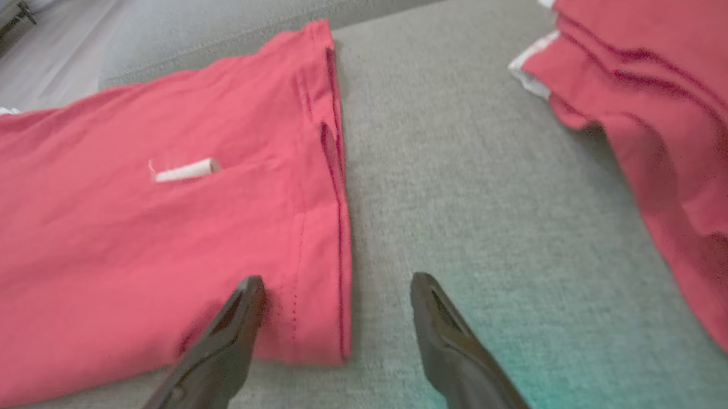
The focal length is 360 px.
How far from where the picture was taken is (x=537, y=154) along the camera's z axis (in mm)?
143

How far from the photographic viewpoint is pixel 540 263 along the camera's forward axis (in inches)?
4.46

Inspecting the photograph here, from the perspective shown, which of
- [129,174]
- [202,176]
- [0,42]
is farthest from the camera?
[0,42]

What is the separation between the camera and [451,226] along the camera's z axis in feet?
0.417

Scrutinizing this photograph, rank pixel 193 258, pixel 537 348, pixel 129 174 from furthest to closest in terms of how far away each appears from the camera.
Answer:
pixel 129 174, pixel 193 258, pixel 537 348

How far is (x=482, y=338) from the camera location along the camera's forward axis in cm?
10.1

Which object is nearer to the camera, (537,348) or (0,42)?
(537,348)

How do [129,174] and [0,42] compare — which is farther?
[0,42]

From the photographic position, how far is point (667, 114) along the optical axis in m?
0.103

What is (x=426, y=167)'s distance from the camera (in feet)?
0.486

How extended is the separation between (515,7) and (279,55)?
143mm

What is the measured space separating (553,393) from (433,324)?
3.7cm

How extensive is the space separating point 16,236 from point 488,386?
223mm

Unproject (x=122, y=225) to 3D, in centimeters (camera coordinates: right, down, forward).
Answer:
(-10.2, 0.8, 14.5)

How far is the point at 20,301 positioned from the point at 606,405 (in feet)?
0.685

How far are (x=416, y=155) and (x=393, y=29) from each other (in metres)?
0.130

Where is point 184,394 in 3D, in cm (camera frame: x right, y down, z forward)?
(-3.4, 3.6, 6.1)

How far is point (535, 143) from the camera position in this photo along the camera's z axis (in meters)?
0.147

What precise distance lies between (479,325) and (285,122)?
0.128 meters

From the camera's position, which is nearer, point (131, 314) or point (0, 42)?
point (131, 314)

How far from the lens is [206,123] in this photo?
0.659 ft

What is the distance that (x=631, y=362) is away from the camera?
0.302 feet

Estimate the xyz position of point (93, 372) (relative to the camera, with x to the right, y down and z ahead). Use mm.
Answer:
(-89, 54, 104)
